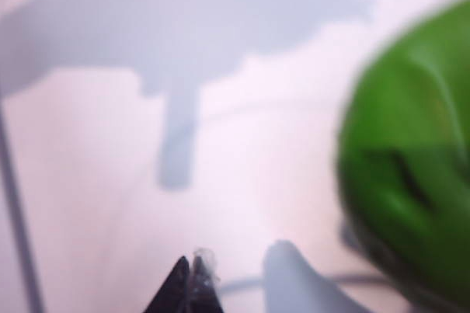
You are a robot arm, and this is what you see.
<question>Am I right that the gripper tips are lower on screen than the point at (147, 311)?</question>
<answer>No.</answer>
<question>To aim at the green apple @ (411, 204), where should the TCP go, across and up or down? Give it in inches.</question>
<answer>1.8 inches right, then 1.3 inches up.</answer>
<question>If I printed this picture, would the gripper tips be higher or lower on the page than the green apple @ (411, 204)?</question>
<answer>Lower.</answer>
